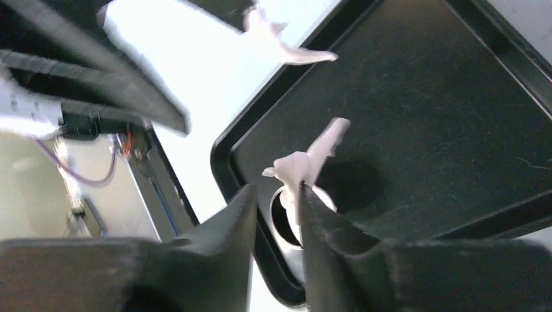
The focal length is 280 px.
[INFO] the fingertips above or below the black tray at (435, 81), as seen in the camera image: Below.
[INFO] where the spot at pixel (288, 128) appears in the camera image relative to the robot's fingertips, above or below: Above.
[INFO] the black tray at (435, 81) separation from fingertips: 7.2 in.
